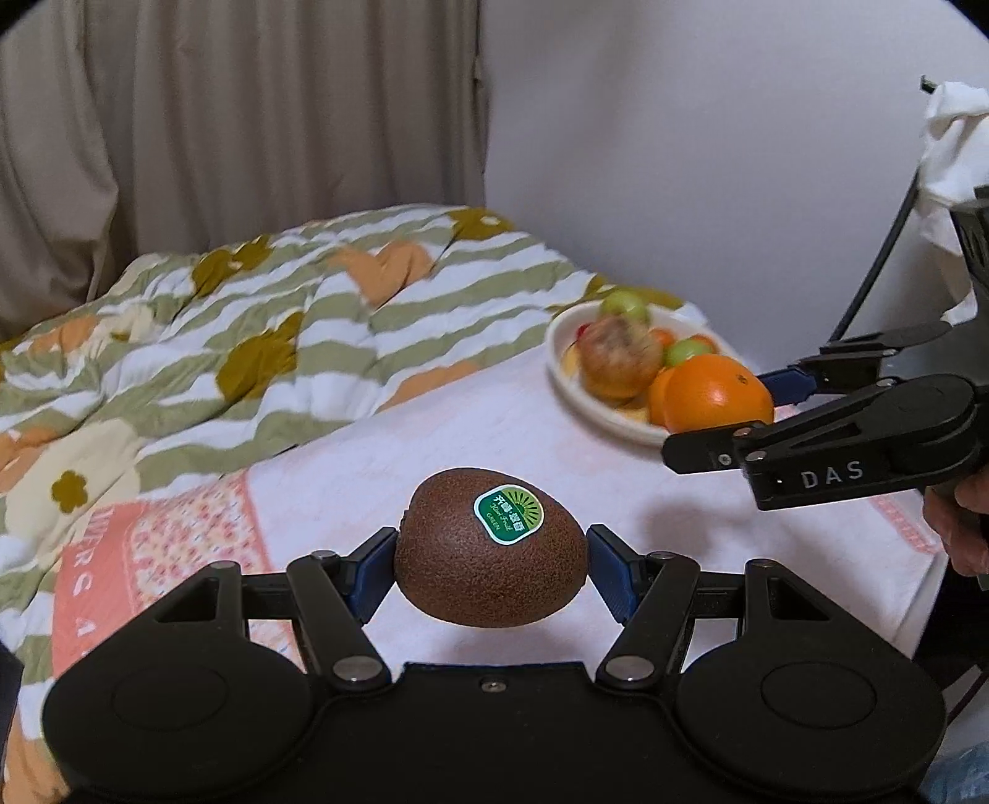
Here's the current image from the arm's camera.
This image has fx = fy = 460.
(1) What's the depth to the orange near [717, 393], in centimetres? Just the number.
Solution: 18.7
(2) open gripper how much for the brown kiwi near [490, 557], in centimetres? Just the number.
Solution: 5.9
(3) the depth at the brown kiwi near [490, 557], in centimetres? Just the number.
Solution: 12.6
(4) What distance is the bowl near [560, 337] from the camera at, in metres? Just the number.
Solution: 0.427
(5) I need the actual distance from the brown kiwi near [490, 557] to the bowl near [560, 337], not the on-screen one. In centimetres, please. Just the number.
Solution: 33.1
